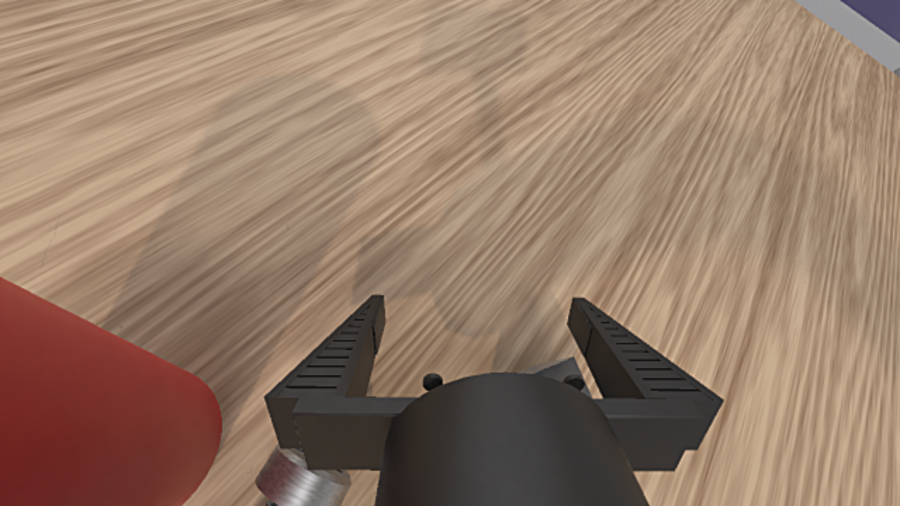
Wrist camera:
Input: How much left-right adjustment before the fingers are lined up with the spot at (684, 68), in centimetres? Round it.
Output: right by 22 centimeters
Input: Moving forward 1 centimeter along where it's aimed, does the hand stay short of the spot at (464, 298)?
Output: yes
Input: In the gripper's camera frame: up or down to point at the spot at (684, 68)?
Output: up
